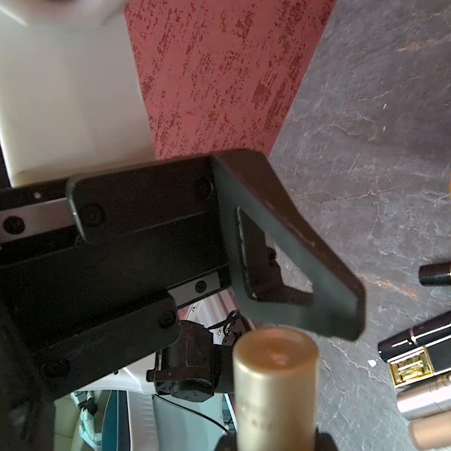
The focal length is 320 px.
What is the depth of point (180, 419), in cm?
67.1
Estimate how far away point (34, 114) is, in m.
0.103
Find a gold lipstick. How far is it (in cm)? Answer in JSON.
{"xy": [276, 383], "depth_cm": 7.0}
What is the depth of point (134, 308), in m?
0.127
